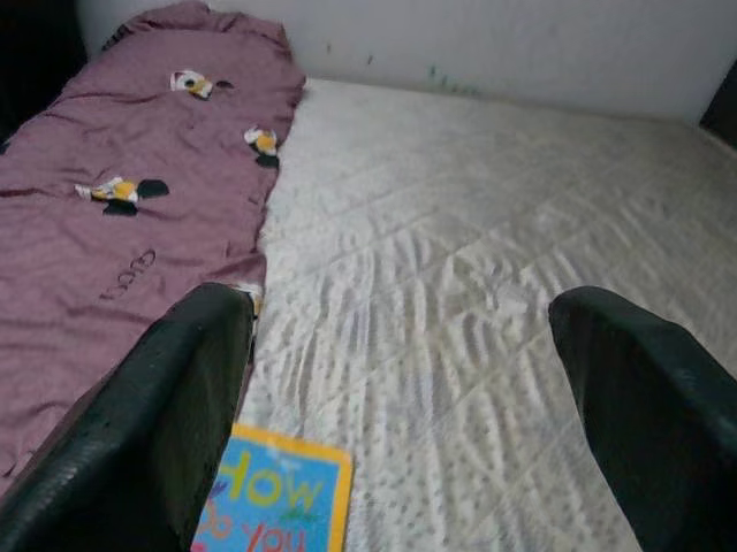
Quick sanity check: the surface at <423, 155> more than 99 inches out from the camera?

no

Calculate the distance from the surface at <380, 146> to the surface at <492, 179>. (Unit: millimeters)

248

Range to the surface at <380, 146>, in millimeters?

1021

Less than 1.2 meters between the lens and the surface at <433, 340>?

yes

